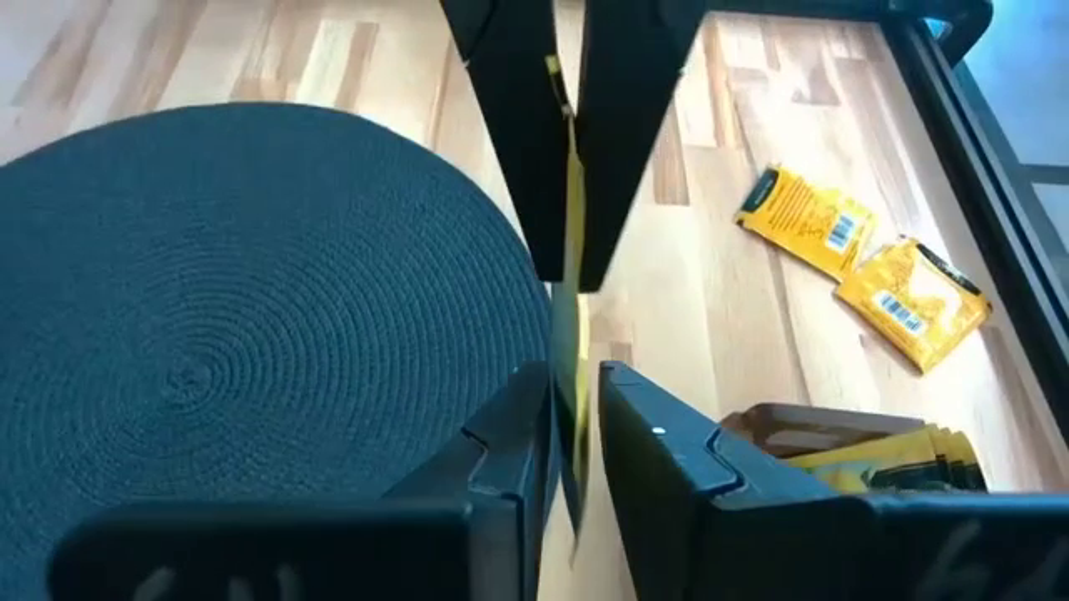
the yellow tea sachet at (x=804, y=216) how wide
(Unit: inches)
3.0 in.
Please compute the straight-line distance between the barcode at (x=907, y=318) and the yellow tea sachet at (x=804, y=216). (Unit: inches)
3.3 in.
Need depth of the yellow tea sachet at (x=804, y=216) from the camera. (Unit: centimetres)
33.9 cm.
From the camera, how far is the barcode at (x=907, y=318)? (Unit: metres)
0.307 m.
